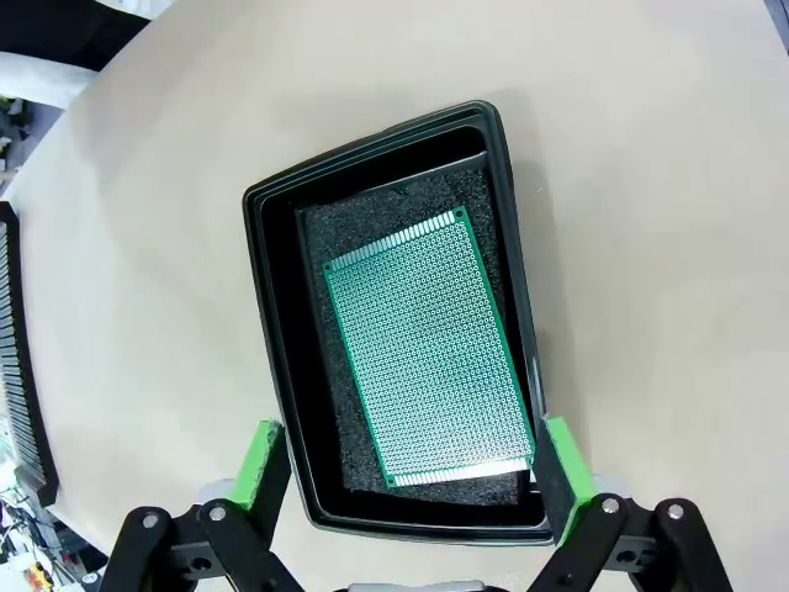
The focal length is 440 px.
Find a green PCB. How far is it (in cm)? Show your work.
Pixel: (412, 296)
Edges: (393, 234), (465, 477)
Span in the image = √((465 − 393)² + (477 − 234)²) = 253 px
True span ≈ 12.2 cm
Depth = focal length × true span / span in the image = 440 × 12.2 / 253 = 21.2 cm
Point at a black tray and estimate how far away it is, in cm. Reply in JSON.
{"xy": [461, 136], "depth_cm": 17.6}
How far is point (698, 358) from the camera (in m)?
0.16
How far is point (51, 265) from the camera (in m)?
0.43
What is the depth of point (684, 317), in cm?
16.1
